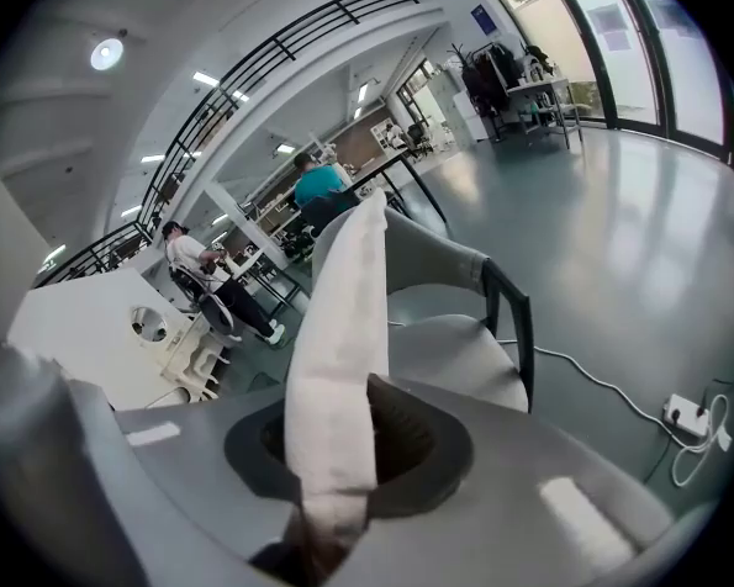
Of the surface at column 218, row 167 and the surface at column 236, row 286, the shallower in depth is the surface at column 236, row 286.
Out of the surface at column 207, row 159 and the surface at column 471, row 225, the one further from the camera is the surface at column 207, row 159.
The distance from the camera to the surface at column 491, row 371 is 0.34 meters.
Looking at the surface at column 513, row 191 and the surface at column 529, row 283, what sits nearer the lens is the surface at column 529, row 283.
